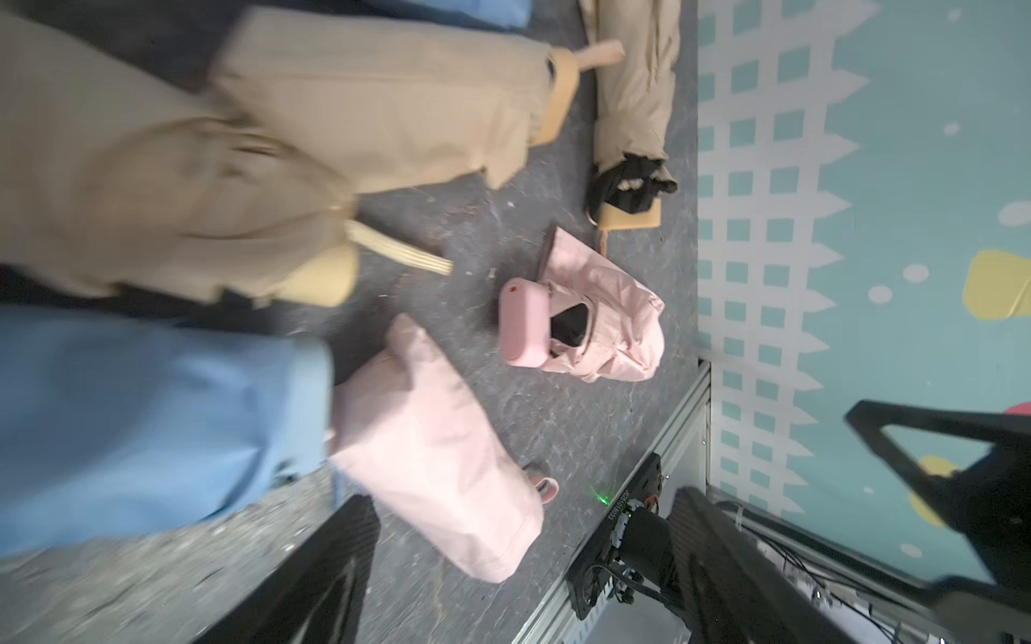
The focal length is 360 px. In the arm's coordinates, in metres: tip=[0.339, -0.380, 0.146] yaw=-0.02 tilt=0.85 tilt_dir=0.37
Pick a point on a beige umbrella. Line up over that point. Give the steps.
Beige umbrella: at (642, 23)
Going straight down, the gripper lands at: (366, 409)
Gap right in the image ≈ 0.212 m
Gap up in the image ≈ 0.214 m
Image right, in the arm's axes = (cos(yaw), sin(yaw)) = (cos(-0.02), sin(-0.02)) = (1.000, -0.020)
Image up, in the arm's axes = (-sin(yaw), cos(yaw)) = (0.020, 1.000)
Move = gap right · image right + gap up · image up = 0.212 · (1.000, -0.020) + 0.214 · (0.020, 1.000) = (0.216, 0.210) m
Target = tip + move = (0.339, -0.380) + (0.216, 0.210) = (0.555, -0.170) m
Length of the move = √(0.216² + 0.210²) = 0.301 m
Lined up to begin with (within 0.02 m)? 0.301 ≥ 0.02, so no
